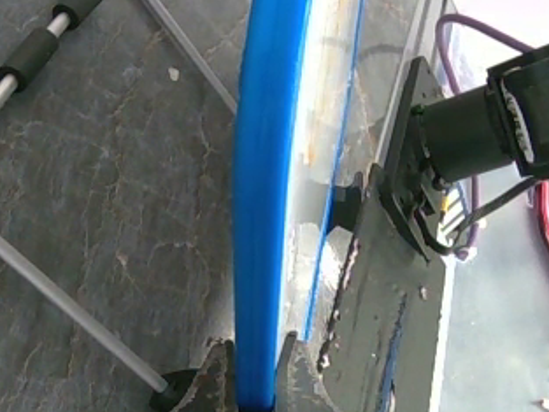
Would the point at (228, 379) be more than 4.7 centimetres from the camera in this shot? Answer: yes
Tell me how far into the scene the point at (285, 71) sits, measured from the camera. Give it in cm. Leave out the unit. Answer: 8.3
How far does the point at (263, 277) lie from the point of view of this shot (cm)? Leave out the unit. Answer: 9.3
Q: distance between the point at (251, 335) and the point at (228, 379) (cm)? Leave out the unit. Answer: 1.6
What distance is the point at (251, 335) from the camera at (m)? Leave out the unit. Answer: 0.095
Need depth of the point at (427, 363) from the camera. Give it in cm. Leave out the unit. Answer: 45.0
